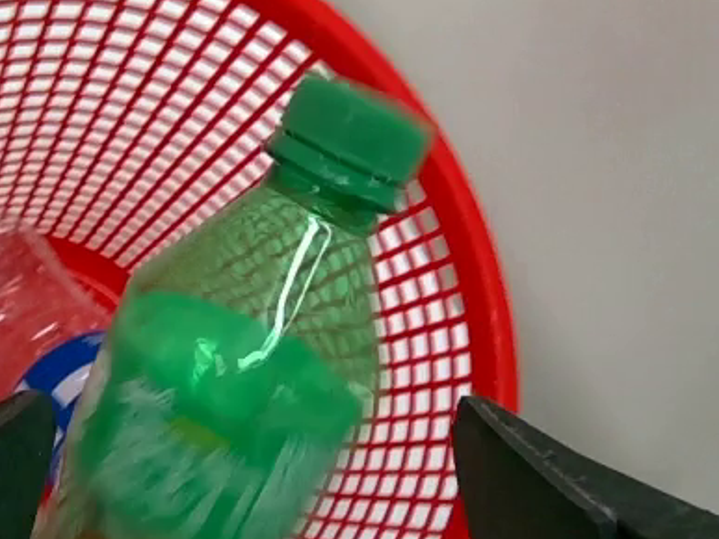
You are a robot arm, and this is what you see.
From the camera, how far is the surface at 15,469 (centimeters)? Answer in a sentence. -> From where the picture was taken, the surface at 15,469 is about 12.2 centimetres away.
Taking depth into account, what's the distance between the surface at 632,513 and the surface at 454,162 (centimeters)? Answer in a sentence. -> The actual distance between the surface at 632,513 and the surface at 454,162 is close to 22.1 centimetres.
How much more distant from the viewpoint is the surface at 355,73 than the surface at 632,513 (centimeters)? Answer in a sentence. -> The additional distance from the camera to the surface at 355,73, beyond the surface at 632,513, is 21.1 centimetres.
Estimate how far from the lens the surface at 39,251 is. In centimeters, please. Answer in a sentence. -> The z-distance from the camera to the surface at 39,251 is 33.1 centimetres.
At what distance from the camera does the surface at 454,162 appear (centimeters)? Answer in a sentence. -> Along the camera's viewing axis, the surface at 454,162 is 29.7 centimetres out.
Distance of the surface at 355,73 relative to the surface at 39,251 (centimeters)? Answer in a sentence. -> From the surface at 39,251 to the surface at 355,73 it is 16.7 centimetres.
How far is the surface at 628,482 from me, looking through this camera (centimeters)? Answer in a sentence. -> The depth at the surface at 628,482 is 10.1 centimetres.
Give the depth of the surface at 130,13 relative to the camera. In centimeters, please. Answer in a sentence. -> In this image, the depth of the surface at 130,13 is roughly 26.3 centimetres.
